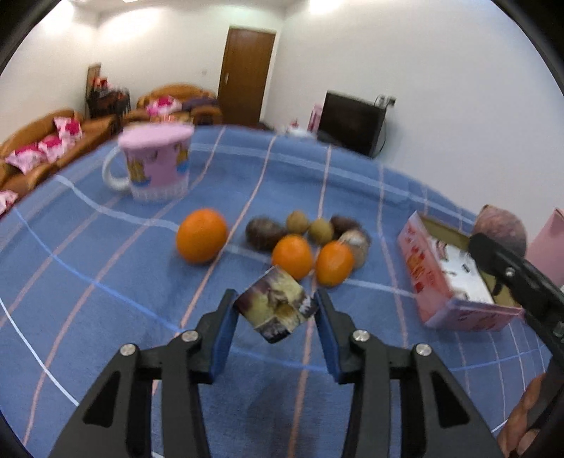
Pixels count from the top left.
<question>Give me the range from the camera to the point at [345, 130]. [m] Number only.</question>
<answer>1.570</answer>
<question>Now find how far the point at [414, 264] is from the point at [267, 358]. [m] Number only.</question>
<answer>0.195</answer>
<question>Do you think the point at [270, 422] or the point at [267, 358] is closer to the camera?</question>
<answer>point at [270, 422]</answer>
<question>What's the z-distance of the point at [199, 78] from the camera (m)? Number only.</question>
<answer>2.931</answer>
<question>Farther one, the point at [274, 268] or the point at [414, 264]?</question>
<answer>point at [414, 264]</answer>
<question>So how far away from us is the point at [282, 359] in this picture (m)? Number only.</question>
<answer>0.132</answer>
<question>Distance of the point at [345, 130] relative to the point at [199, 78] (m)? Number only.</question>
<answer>3.136</answer>
